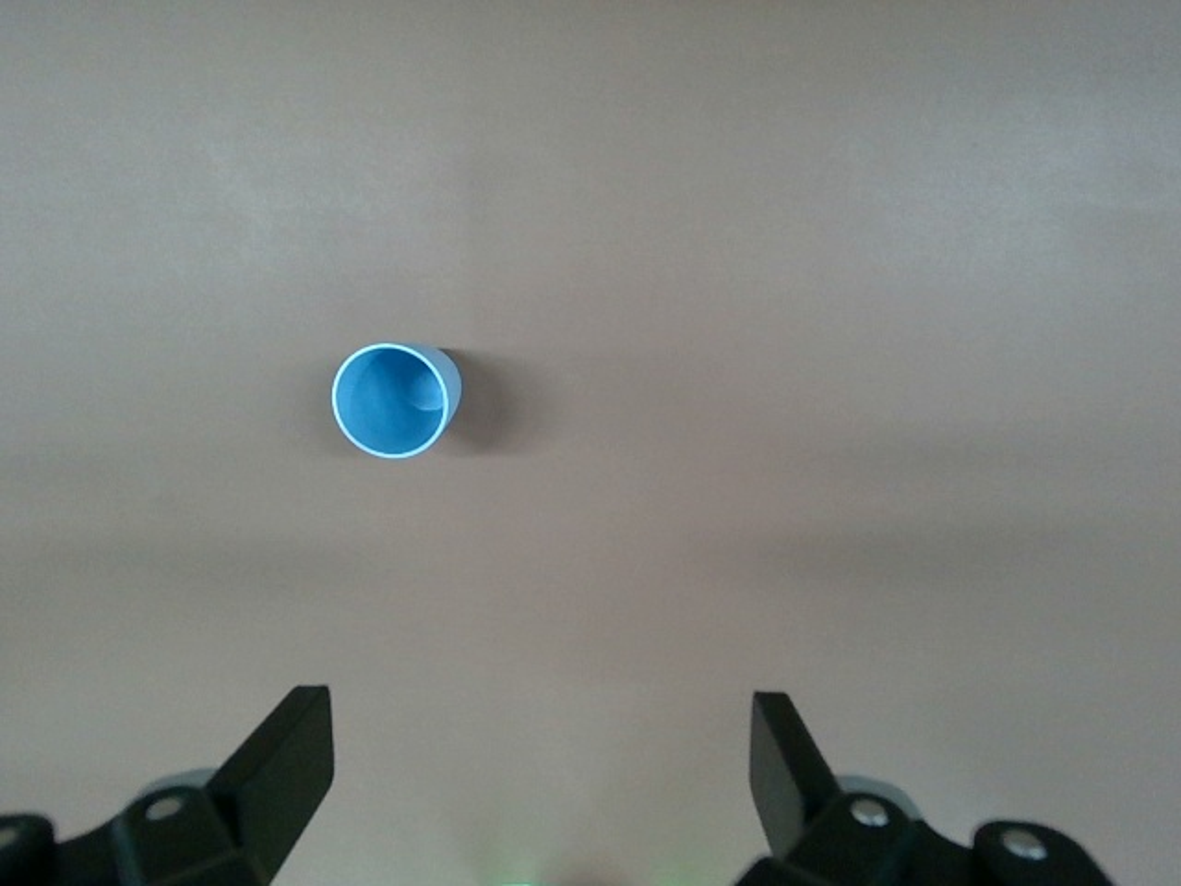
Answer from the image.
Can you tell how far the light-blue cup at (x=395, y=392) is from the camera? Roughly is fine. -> 23 in
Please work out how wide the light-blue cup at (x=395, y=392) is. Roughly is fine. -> 3 in
